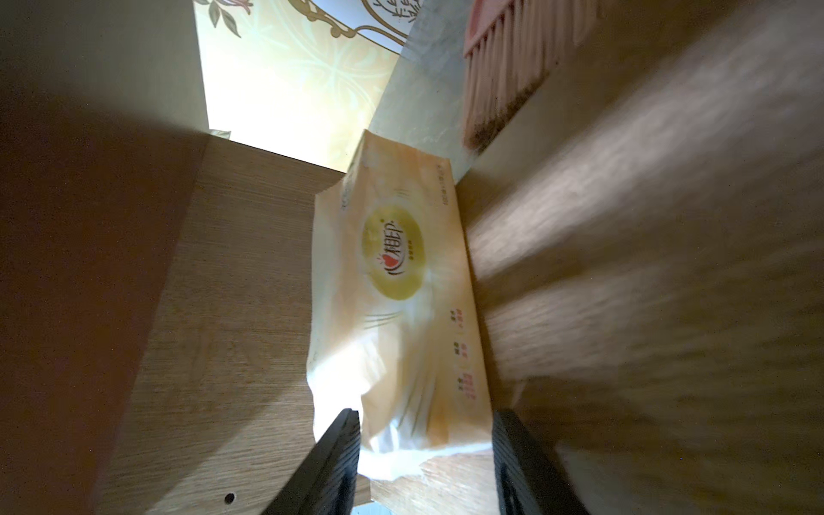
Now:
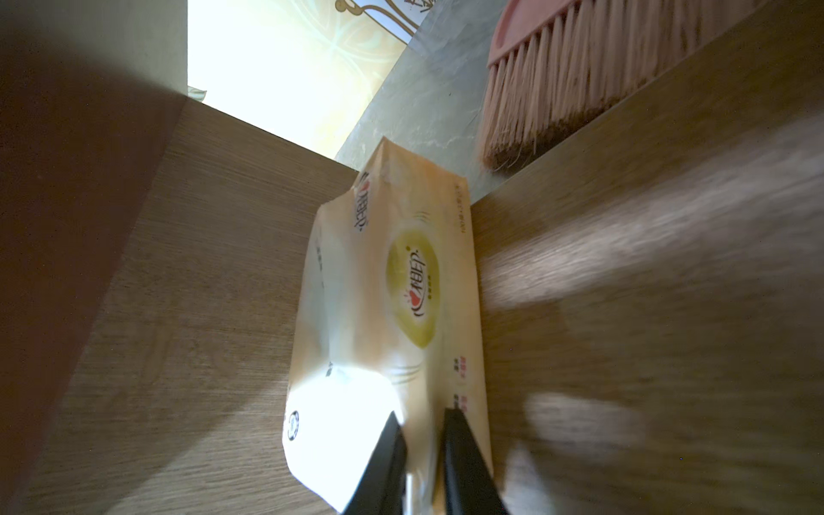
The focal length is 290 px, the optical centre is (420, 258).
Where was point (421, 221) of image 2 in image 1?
[403, 201]
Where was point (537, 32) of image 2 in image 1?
[501, 15]
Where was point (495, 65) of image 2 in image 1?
[469, 54]
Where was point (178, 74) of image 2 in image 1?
[199, 115]
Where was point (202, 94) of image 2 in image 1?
[228, 135]
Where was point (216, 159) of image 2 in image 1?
[237, 185]
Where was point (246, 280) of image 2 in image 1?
[271, 286]
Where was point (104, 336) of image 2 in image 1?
[159, 342]
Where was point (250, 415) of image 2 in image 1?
[285, 405]
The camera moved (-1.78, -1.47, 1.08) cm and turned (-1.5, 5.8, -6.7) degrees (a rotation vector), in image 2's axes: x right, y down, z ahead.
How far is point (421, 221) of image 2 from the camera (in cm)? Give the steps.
Match in image 1: (403, 201)
Lens distortion: small
Corrected for the turn = (403, 201) rotated by (1.5, -5.8, 6.7) degrees = (381, 189)
Parallax in x = 381 - 421 = -40 px
Pixels from centre = 381 - 420 = -39 px
Depth = (focal length · move right - pixels from centre · move ahead) / parallax = (290 · (-1.78) - (-39) · 1.08) / (-40) = (-516.2 - (-42.12)) / (-40) = -474.08 / (-40) = 11.9 cm
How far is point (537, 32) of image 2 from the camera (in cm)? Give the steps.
Match in image 1: (501, 15)
Lens distortion: small, but non-square pixels can throw off triangulation
Estimated depth ≈ 15.6 cm
